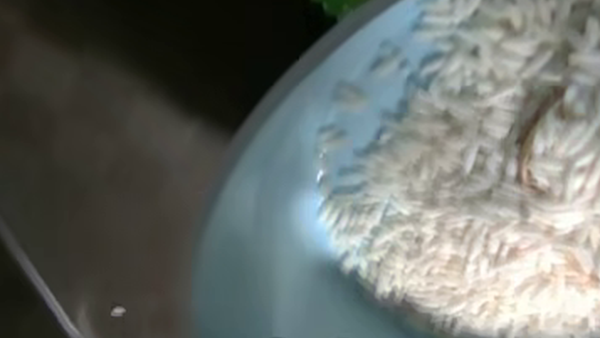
The distance from the camera to point x=486, y=163 is 10.5 centimetres.
The 3D distance between point x=459, y=313 and point x=153, y=143 comes to 7.7 centimetres.
Point x=454, y=123 appears at a camera distance of 10.2 centimetres.
The depth of point x=459, y=313 is 12.1 centimetres.
From the viewpoint of this photo, point x=300, y=46 is 10.3 centimetres away.
